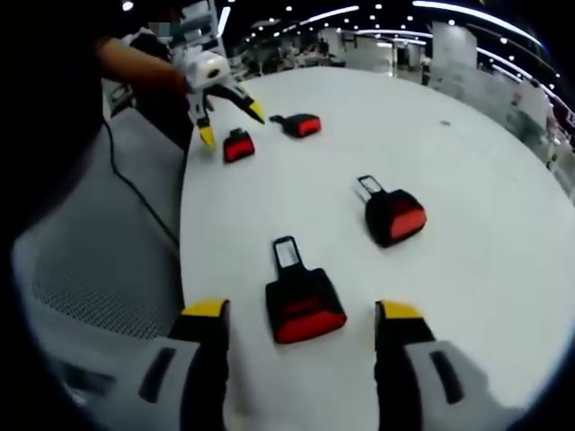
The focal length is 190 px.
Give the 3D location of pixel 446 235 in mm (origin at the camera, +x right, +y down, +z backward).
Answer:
(165, 18, -154)

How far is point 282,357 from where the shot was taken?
113mm

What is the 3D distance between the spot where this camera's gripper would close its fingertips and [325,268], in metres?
0.04

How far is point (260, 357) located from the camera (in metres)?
0.11

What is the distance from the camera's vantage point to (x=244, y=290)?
0.502 feet

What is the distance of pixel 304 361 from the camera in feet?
0.36

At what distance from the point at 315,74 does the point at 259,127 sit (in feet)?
2.95

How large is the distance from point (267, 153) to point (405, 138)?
0.847 feet

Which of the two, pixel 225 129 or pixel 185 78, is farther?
pixel 225 129

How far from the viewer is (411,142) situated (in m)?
0.28

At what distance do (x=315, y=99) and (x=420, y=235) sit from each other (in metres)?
0.51

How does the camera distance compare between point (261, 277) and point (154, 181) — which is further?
point (154, 181)

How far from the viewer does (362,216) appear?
187 mm

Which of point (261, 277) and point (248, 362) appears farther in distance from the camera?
point (261, 277)

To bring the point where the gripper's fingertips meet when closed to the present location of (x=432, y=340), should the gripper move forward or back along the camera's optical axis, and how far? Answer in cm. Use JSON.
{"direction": "back", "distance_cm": 7.5}

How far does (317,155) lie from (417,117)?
35.1 cm

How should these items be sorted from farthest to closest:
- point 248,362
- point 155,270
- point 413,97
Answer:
1. point 413,97
2. point 155,270
3. point 248,362

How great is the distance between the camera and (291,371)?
0.344ft

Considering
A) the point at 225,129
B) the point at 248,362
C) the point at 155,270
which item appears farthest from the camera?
the point at 225,129

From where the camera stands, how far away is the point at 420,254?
0.15 m

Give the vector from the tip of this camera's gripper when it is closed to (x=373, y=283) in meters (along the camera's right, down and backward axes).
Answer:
(0.062, -0.008, -0.016)

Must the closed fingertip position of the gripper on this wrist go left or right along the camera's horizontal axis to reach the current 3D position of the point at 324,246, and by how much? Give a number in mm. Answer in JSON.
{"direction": "right", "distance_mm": 24}

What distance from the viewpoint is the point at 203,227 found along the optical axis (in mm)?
209

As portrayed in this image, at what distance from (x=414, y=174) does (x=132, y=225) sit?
0.37 m

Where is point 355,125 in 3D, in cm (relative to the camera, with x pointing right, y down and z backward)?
(12.4, -18.9, -33.5)

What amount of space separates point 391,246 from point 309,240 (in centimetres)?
7.9

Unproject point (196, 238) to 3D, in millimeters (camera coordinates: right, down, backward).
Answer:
(-114, 23, -200)
